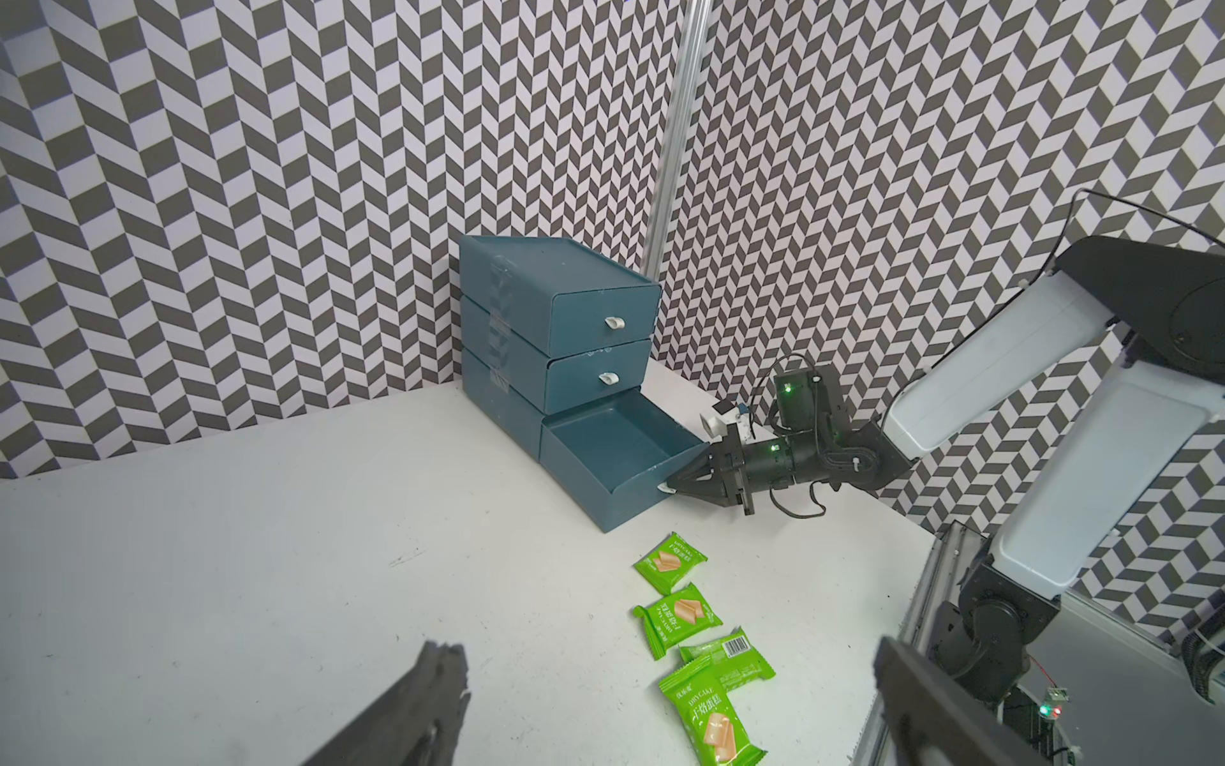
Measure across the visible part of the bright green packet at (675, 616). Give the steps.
Real size ≈ 7.1 cm
Edge pixels: (646, 633), (705, 600)
Size in the image = √((705 - 646)² + (633 - 600)²) = 68 px
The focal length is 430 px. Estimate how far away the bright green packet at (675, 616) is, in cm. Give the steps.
Distance = focal length × real size / size in the image = 430 × 7.1 / 68 = 44.9 cm
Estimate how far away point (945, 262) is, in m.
0.630
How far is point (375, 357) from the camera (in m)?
0.610
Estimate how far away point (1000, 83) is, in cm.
54.8
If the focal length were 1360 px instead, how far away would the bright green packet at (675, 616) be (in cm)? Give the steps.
Distance = focal length × real size / size in the image = 1360 × 7.1 / 68 = 142.0 cm
